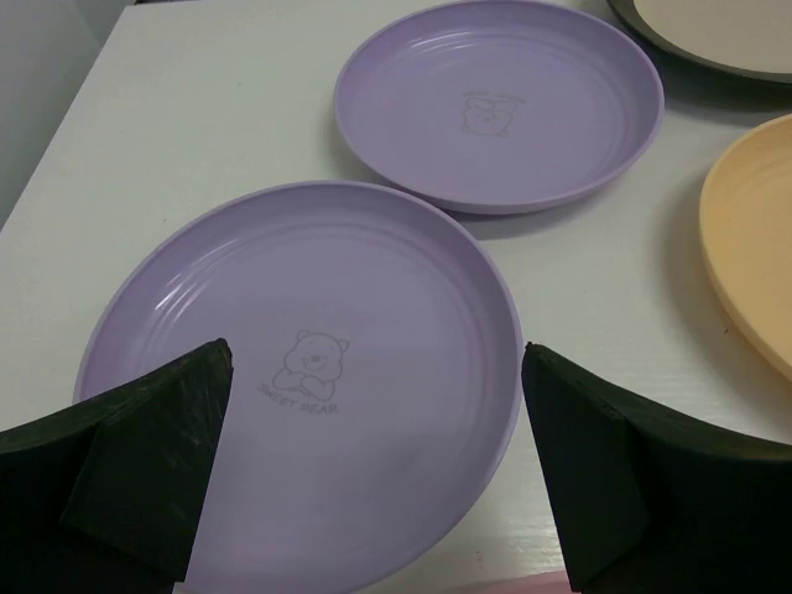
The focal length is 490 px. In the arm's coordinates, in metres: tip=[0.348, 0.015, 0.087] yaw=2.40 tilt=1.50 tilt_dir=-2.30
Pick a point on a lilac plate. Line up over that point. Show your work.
Lilac plate: pixel (309, 285)
Where the gripper would land: (400, 444)
Error right in the picture ≈ -0.049 m
Error up in the picture ≈ 0.087 m
Picture right, in the arm's axes = (cos(yaw), sin(yaw)) = (cos(2.40), sin(2.40)) = (-0.737, 0.675)
Picture up, in the arm's axes = (-sin(yaw), cos(yaw)) = (-0.675, -0.737)
Move = error right * picture right + error up * picture up = -0.049 * (-0.737, 0.675) + 0.087 * (-0.675, -0.737) = (-0.023, -0.097) m
New position = tip + move = (0.348, 0.015) + (-0.023, -0.097) = (0.325, -0.082) m
Distance to move = sqrt((-0.023)^2 + (-0.097)^2) = 0.100 m
Lined up before the move (within 0.02 m)? 0.100 >= 0.02, so no
